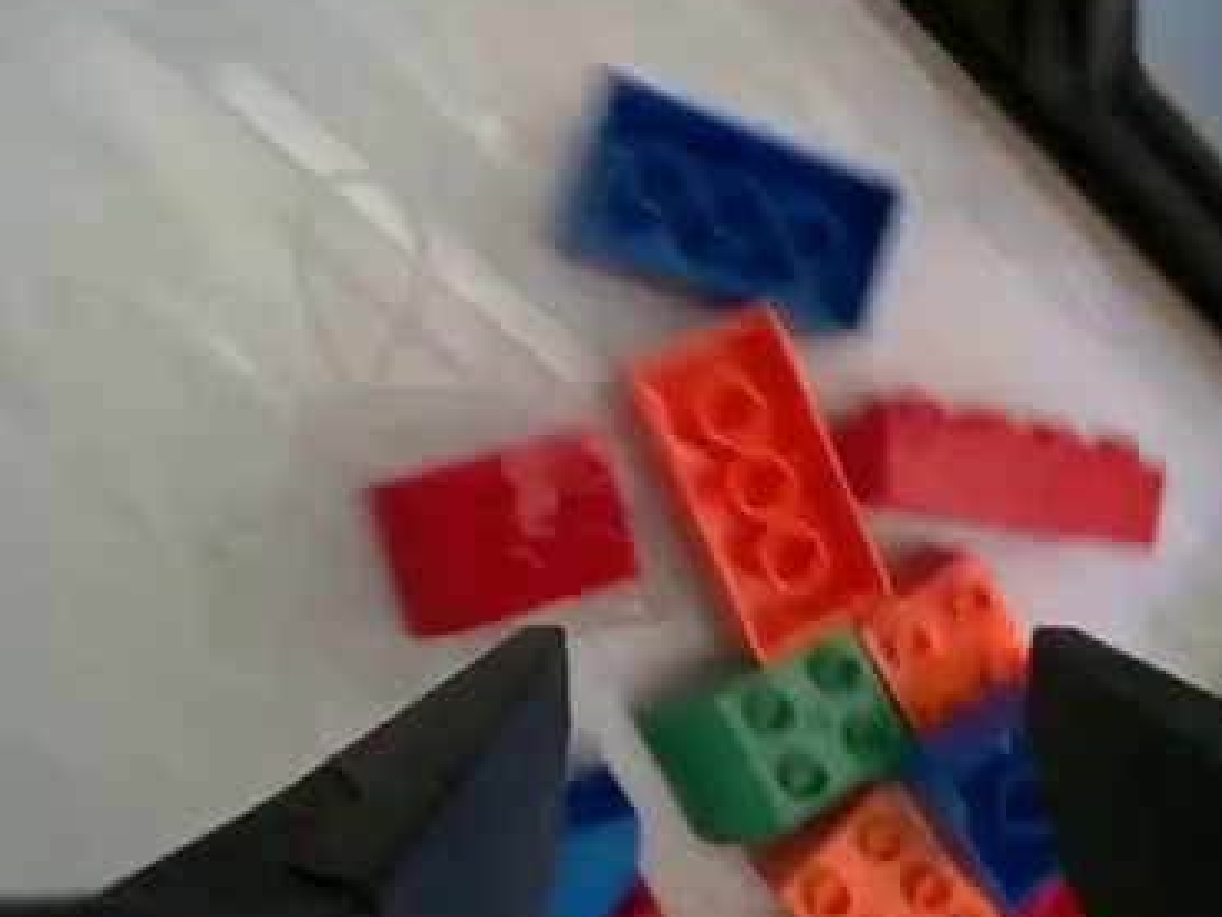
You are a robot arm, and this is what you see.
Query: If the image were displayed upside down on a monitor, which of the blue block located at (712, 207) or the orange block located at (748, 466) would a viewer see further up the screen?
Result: the orange block
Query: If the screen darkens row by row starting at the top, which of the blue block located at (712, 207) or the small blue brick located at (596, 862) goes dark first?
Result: the blue block
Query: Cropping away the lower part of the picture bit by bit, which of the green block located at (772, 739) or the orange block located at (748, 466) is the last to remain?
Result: the orange block
